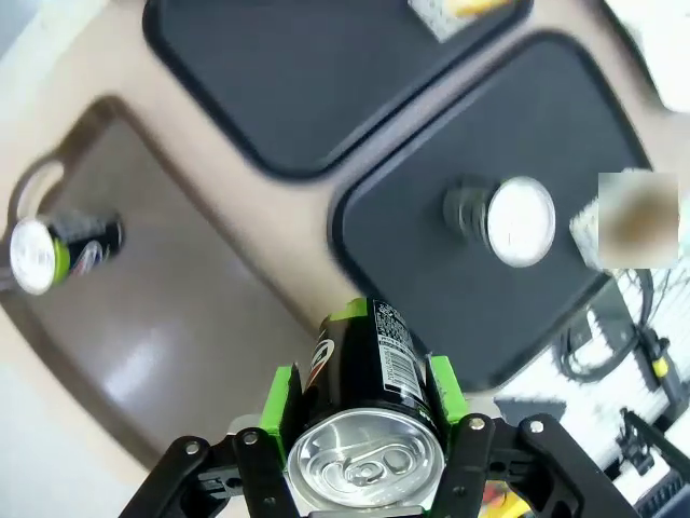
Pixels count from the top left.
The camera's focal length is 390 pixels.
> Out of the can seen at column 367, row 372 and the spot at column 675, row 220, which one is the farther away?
The spot at column 675, row 220 is the more distant one.
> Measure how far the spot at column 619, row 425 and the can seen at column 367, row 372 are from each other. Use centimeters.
My estimate is 80.3 cm.
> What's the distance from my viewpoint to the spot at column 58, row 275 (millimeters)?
That's 238 mm.
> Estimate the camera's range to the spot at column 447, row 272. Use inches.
That's 14.3 in.
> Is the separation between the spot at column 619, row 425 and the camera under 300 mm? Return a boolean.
False
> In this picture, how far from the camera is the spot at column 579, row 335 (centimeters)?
Maybe 53.7 cm.
